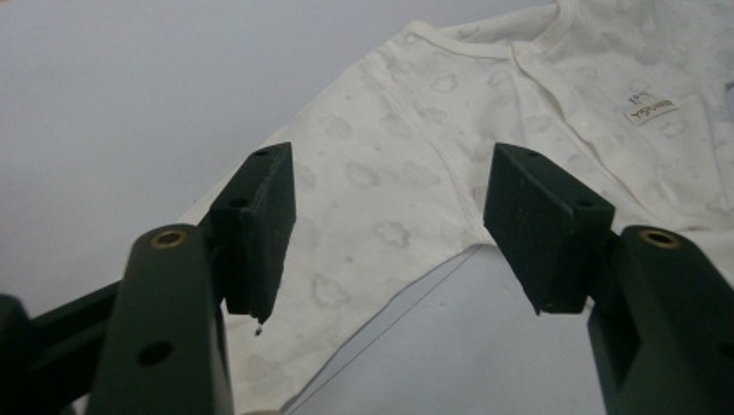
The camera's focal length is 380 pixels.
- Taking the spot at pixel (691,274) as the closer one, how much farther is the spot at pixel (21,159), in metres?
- Approximately 0.118 m
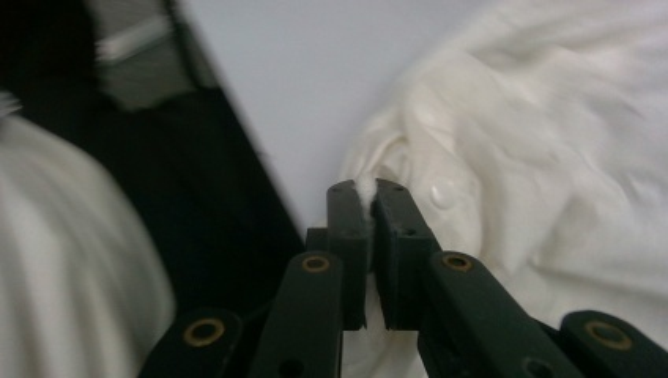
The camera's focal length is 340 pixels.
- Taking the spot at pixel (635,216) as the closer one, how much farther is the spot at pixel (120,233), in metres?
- Approximately 0.079 m
